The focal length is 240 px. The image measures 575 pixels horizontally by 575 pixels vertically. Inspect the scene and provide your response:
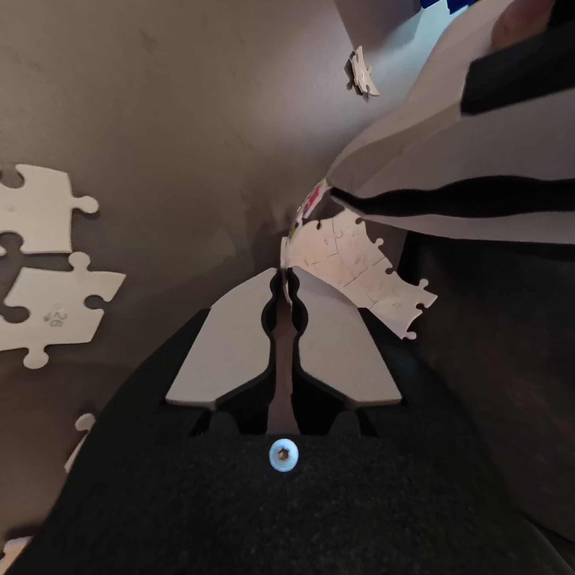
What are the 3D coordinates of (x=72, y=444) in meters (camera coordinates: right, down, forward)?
(-0.079, 0.057, 0.088)

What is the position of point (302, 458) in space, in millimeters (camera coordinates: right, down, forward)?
(3, 34, 49)

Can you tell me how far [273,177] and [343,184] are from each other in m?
0.066

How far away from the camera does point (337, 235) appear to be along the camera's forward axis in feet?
0.603

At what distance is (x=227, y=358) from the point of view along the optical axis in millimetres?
74

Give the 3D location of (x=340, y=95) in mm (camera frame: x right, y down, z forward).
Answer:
(43, -154, 193)

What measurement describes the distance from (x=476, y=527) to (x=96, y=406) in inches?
4.62

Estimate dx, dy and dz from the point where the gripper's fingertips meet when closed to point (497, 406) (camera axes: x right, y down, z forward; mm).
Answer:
(203, 124, 89)

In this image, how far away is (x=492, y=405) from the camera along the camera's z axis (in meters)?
0.234

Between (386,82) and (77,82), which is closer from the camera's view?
(77,82)

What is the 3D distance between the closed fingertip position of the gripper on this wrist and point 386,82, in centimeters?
24.6

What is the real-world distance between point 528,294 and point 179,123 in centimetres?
32.0

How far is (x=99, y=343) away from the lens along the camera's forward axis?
0.093 m

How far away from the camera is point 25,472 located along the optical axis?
8.0 centimetres

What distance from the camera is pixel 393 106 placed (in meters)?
0.260

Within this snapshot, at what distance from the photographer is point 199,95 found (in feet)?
0.374

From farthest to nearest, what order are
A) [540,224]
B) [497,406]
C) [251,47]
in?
[497,406], [251,47], [540,224]

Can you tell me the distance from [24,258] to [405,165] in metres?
0.124

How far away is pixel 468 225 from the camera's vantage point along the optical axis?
87mm

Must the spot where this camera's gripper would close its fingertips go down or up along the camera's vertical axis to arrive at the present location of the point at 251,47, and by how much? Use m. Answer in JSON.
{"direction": "up", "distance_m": 0.122}

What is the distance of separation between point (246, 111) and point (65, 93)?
0.080m

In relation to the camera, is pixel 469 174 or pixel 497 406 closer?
pixel 469 174

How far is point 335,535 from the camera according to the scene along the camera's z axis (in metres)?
0.039

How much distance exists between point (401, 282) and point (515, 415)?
0.180 meters

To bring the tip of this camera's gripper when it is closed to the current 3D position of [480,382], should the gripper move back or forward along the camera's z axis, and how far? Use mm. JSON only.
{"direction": "forward", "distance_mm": 96}

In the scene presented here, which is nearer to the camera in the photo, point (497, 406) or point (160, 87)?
point (160, 87)

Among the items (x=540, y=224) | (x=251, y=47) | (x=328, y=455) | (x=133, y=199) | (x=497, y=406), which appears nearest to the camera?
(x=328, y=455)
